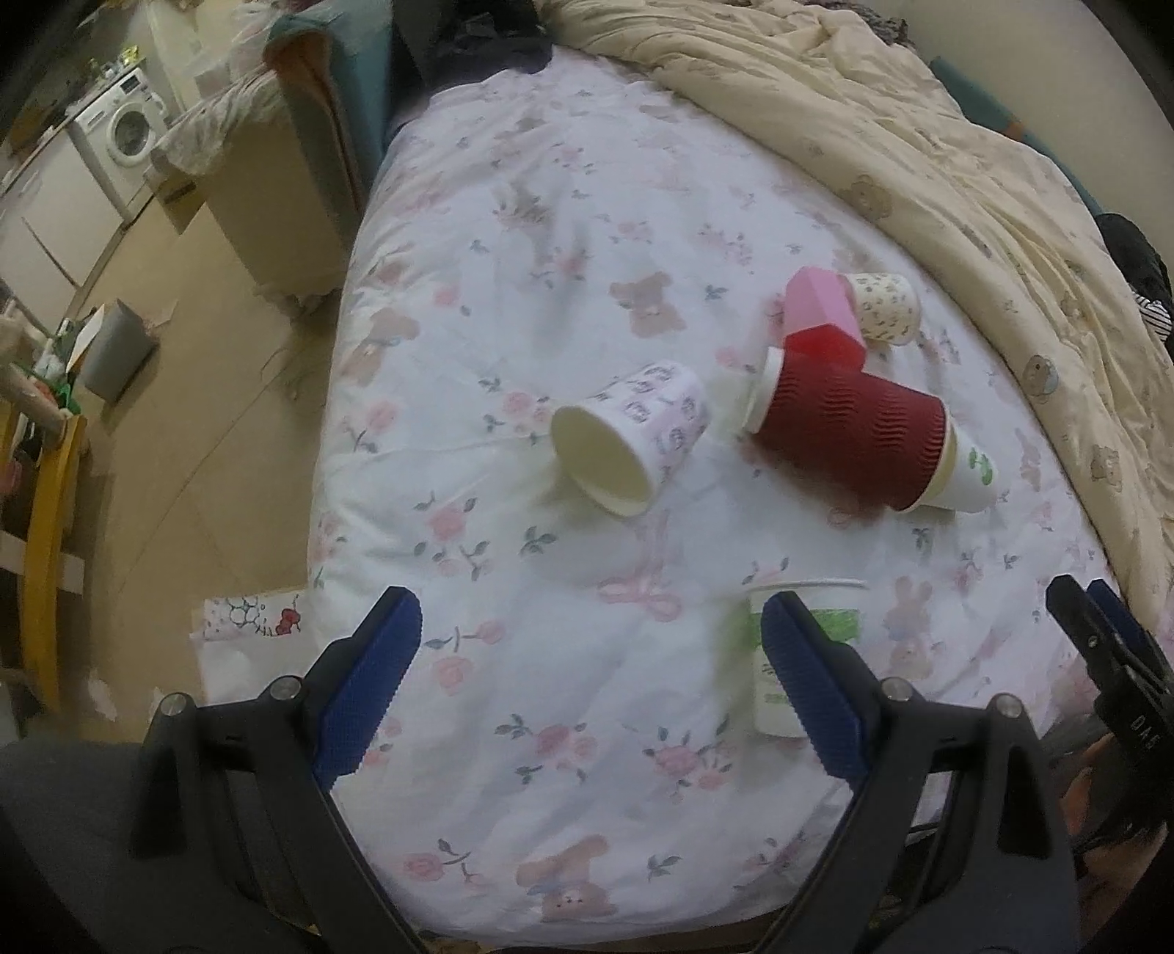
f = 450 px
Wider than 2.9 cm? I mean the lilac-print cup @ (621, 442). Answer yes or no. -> yes
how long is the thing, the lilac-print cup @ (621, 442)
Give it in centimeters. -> About 9 cm.
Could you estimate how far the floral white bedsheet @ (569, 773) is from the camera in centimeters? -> 20 cm from the camera.
